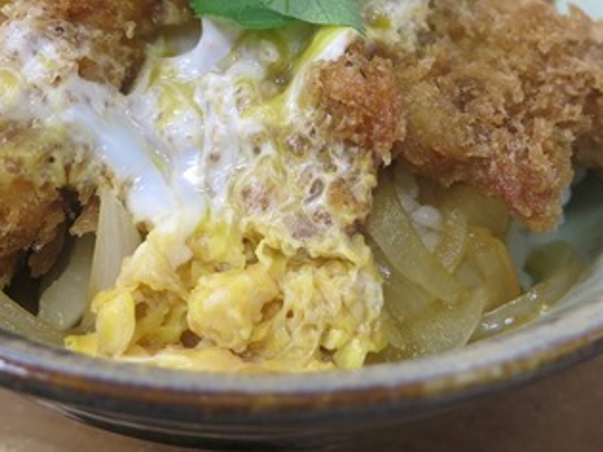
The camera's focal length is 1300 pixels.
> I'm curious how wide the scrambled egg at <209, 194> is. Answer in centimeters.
6.6 centimeters
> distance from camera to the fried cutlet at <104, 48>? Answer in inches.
8.5 inches
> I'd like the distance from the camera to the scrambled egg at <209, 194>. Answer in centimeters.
20.7 centimeters
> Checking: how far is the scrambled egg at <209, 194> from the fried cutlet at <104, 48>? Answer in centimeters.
3.1 centimeters
